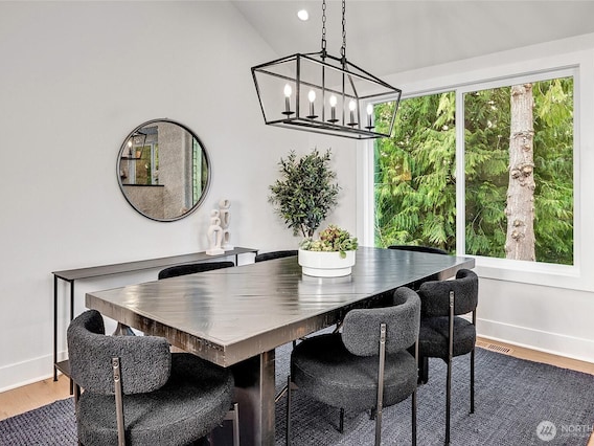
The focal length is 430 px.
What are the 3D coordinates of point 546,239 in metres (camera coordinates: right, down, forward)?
(2.14, 0.14, 3.67)

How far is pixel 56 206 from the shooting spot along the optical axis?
122 inches

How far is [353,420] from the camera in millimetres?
2446

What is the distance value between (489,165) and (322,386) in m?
2.98

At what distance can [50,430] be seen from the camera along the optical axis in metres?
2.38

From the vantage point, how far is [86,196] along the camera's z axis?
3260 millimetres

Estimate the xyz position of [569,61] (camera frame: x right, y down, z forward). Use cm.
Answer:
(213, -126, 333)

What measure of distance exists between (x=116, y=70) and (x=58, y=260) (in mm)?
1535

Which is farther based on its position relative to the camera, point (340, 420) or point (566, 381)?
point (566, 381)

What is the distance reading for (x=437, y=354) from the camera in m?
2.33

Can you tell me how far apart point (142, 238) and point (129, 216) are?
23 centimetres

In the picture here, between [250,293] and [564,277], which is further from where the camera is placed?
[564,277]

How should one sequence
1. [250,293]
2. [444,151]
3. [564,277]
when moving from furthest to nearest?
1. [444,151]
2. [564,277]
3. [250,293]

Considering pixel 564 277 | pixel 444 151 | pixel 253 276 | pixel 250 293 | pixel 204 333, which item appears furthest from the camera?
pixel 444 151

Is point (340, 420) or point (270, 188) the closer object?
point (340, 420)

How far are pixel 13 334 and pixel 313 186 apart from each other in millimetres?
2854

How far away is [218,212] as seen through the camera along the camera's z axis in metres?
4.00

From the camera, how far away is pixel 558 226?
3592mm

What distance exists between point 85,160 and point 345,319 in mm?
2520

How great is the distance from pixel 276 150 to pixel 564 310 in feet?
10.3

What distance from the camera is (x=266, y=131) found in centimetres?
468

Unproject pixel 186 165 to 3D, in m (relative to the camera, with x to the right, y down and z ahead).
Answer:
(-1.01, -0.52, 3.92)

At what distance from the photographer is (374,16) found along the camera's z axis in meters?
3.82
